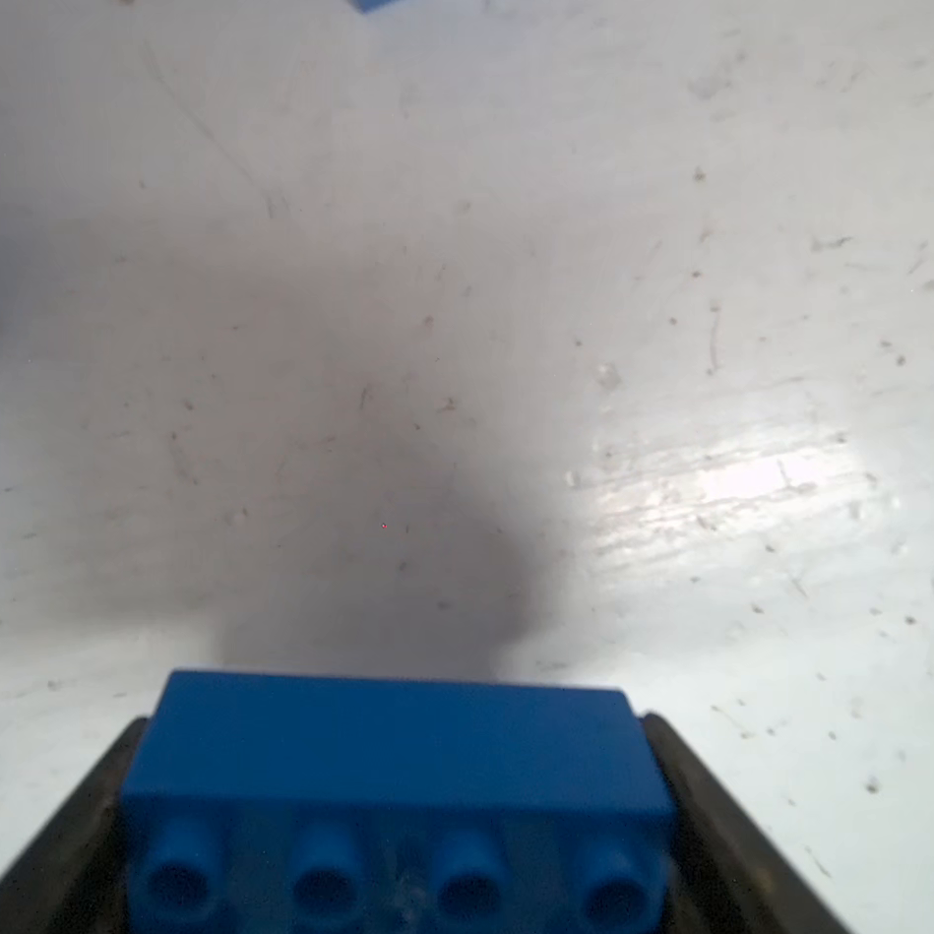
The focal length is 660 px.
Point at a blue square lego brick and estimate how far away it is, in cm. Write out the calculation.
Pixel: (365, 824)
Endpoints: (126, 822), (672, 822)
Apparent size = 672 - 126 = 546 px
Physical size ≈ 6.0 cm
Depth = focal length × physical size / apparent size = 660 × 6.0 / 546 = 7.3 cm
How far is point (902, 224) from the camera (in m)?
0.096
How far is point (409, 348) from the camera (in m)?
0.105
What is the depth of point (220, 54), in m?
0.096
